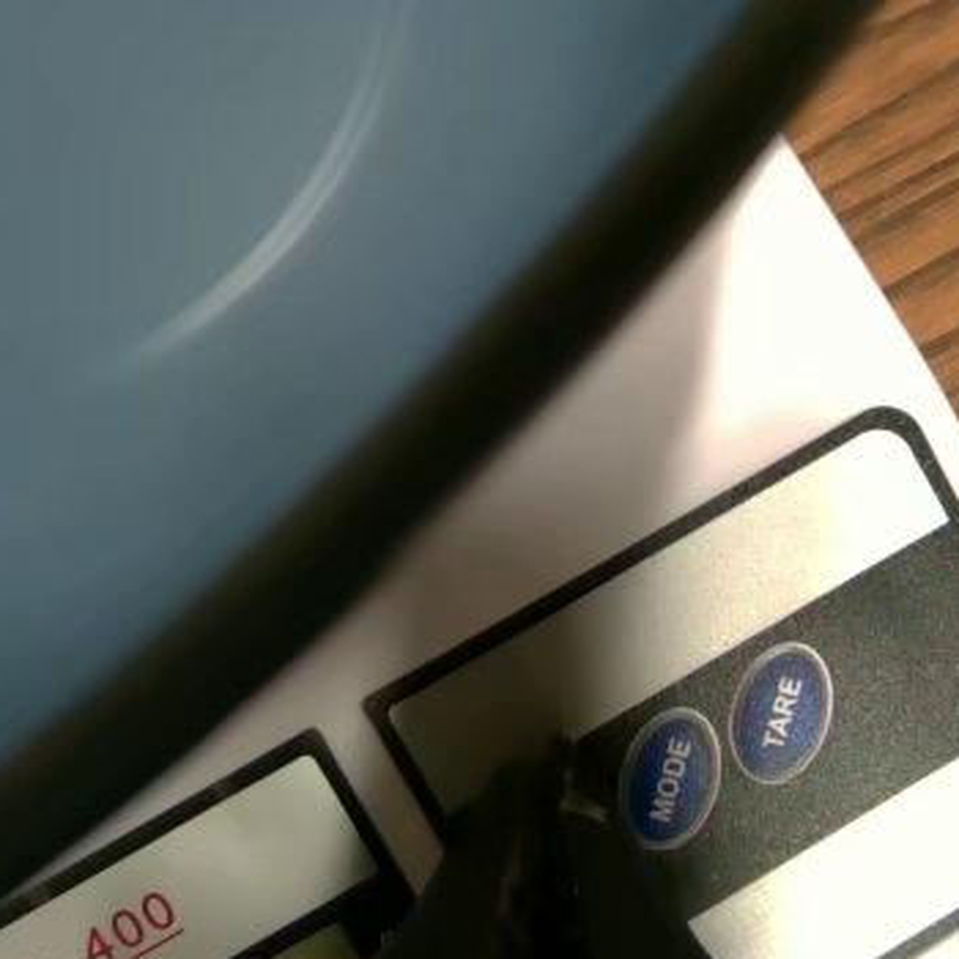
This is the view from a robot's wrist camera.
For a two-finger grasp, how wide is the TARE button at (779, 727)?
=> 11mm.
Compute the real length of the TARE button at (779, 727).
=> 16mm.
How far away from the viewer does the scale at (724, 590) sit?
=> 98mm.
